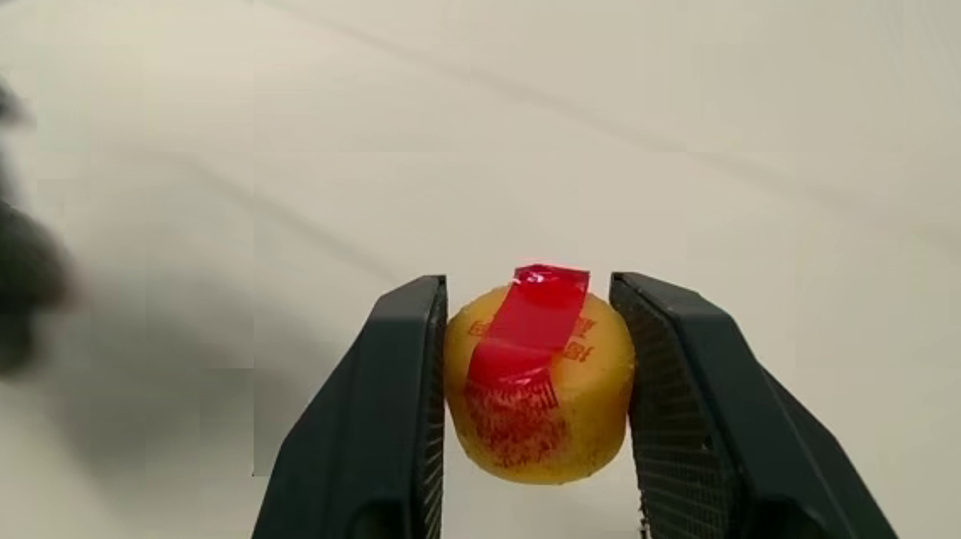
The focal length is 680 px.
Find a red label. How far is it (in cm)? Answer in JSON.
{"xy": [516, 419], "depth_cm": 8.0}
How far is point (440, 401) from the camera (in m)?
0.08
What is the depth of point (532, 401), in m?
0.08
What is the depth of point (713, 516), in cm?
6.4
